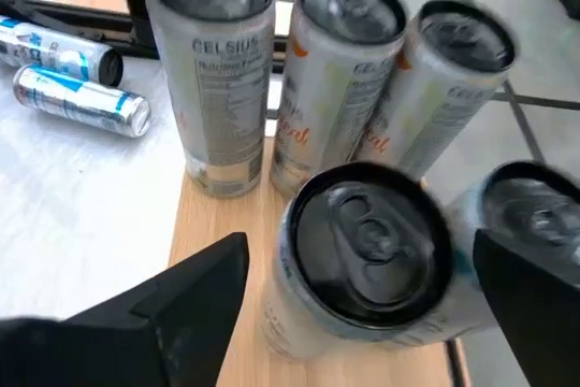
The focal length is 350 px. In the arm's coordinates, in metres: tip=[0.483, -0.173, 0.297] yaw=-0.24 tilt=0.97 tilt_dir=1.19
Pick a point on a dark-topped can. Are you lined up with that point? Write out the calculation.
Dark-topped can: at (363, 241)
Spot straight below the gripper: (359, 251)
Error right in the picture ≈ 0.001 m
Error up in the picture ≈ 0.001 m
Picture right, in the arm's axes = (cos(yaw), sin(yaw)) = (cos(-0.24), sin(-0.24)) = (0.971, -0.238)
Picture up, in the arm's axes = (-sin(yaw), cos(yaw)) = (0.238, 0.971)
Move = error right × picture right + error up × picture up = 0.001 × (0.971, -0.238) + 0.001 × (0.238, 0.971) = (0.001, 0.001) m
New position = tip + move = (0.483, -0.173) + (0.001, 0.001) = (0.484, -0.172) m
Distance to move = √(0.001² + 0.001²) = 0.001 m
Lined up (within 0.02 m)? 0.001 < 0.02, so yes
